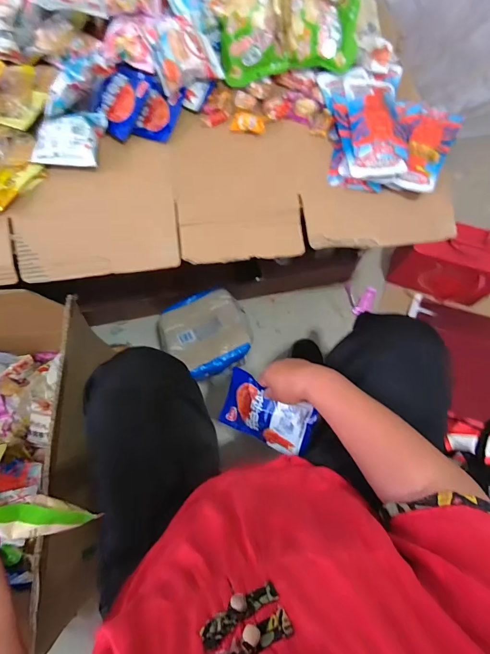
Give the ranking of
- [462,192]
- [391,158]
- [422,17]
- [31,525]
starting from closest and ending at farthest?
[31,525] < [391,158] < [422,17] < [462,192]

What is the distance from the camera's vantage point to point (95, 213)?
66.4 cm

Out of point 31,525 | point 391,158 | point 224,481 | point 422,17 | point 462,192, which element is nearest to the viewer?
point 31,525

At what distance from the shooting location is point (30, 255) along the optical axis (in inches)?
25.45

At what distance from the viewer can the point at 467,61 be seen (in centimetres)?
101.9

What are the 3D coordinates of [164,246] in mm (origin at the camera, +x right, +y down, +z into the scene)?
(-142, -140, 652)

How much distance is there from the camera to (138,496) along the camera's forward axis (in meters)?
0.513

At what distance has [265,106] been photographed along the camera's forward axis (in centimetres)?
72.7

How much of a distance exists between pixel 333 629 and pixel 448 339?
965 mm

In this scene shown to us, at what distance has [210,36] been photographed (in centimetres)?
71.9

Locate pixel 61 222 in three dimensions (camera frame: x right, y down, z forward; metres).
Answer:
(-0.325, -0.184, 0.658)

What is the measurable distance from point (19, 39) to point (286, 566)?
940 millimetres

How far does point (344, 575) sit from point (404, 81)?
0.895 m

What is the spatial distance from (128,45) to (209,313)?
56.2 cm

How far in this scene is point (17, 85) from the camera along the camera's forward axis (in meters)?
0.645

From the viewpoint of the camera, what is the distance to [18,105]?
0.639 m

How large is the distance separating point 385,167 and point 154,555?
26.70 inches

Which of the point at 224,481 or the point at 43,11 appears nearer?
the point at 224,481

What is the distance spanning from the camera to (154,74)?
689 millimetres

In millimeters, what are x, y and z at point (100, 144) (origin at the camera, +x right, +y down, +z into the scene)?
(-266, -335, 684)

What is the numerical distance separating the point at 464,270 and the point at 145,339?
882 mm

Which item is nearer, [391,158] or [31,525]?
[31,525]

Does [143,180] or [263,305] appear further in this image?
[263,305]
